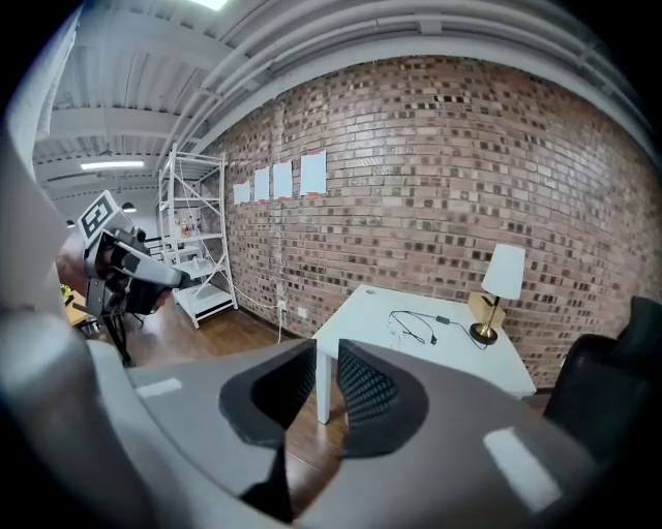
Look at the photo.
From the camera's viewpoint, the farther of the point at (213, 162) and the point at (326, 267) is the point at (213, 162).
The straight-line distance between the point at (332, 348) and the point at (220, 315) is 194.7 centimeters.
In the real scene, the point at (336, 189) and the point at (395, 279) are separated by 68.2 centimeters, point to point.
